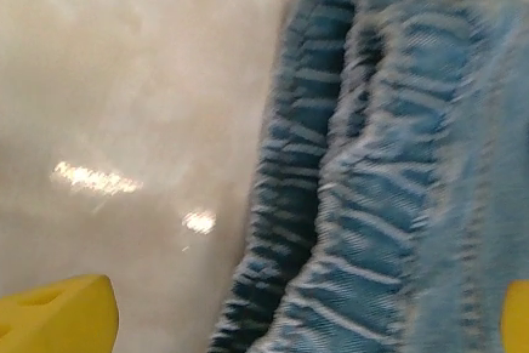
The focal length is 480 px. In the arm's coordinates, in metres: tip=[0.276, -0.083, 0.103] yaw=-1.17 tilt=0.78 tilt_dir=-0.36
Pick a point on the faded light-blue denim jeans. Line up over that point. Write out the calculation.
Faded light-blue denim jeans: at (434, 197)
Going straight down, the gripper lands at: (164, 240)
Error right in the image ≈ 0.090 m
Error up in the image ≈ 0.015 m
Image right, in the arm's axes = (cos(yaw), sin(yaw)) = (cos(-1.17), sin(-1.17)) = (0.390, -0.921)
Image up, in the arm's axes = (-sin(yaw), cos(yaw)) = (0.921, 0.390)
Move = error right × image right + error up × image up = 0.090 × (0.390, -0.921) + 0.015 × (0.921, 0.390) = (0.049, -0.077) m
New position = tip + move = (0.276, -0.083) + (0.049, -0.077) = (0.325, -0.160) m
Length of the move = √(0.049² + (-0.077)²) = 0.091 m
Lined up already (within 0.02 m)? 0.091 ≥ 0.02, so no
